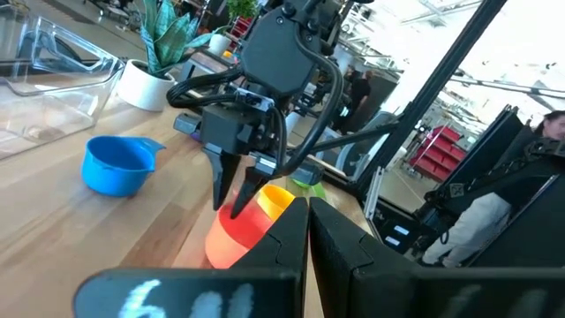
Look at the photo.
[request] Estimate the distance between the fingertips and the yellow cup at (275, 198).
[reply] 0.391 m.
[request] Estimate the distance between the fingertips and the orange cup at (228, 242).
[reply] 0.215 m.
